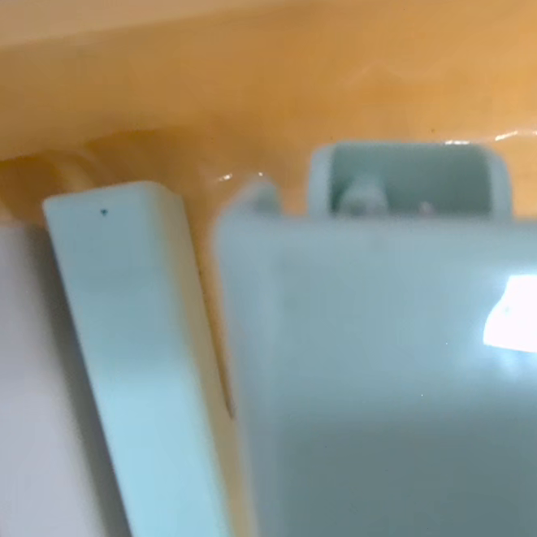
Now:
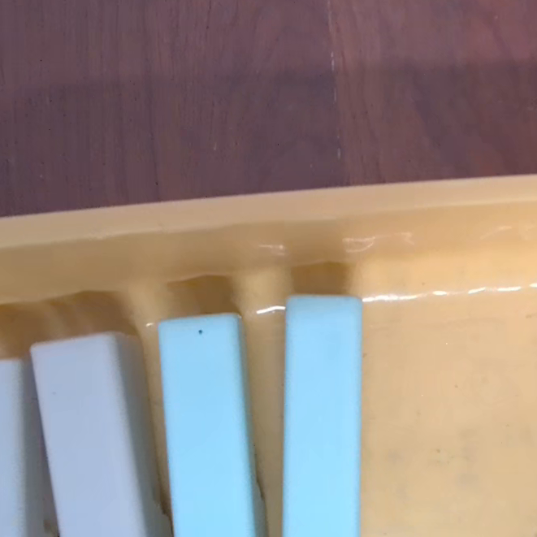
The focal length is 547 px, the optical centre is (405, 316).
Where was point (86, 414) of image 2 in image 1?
out of view
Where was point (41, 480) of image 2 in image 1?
out of view
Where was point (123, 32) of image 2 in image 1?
out of view
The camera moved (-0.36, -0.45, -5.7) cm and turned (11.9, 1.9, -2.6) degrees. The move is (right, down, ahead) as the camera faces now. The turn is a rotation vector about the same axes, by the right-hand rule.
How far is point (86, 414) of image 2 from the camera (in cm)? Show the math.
In image 1: out of view, so can't triangulate
Estimated depth ~ 19.0 cm
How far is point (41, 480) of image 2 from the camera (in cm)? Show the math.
In image 1: out of view, so can't triangulate
Estimated depth ~ 19.8 cm
